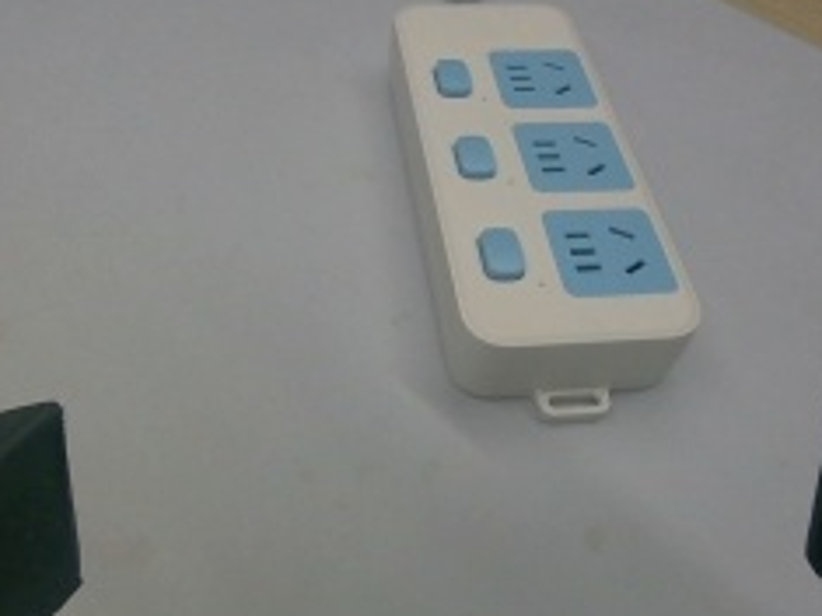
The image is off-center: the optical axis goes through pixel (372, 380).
Operator: Can you work out the 3D position of the blue switch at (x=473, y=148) relative to the camera? Please use x right, y up, z backward and give the numbers in centimeters.
Robot: [3.3, 7.5, -24.6]
Operator: Estimate the camera-relative 3D coordinates of the power strip. Units: centimeters. Axes: x right, y up, z backward.
Robot: [5.5, 2.2, -21.4]
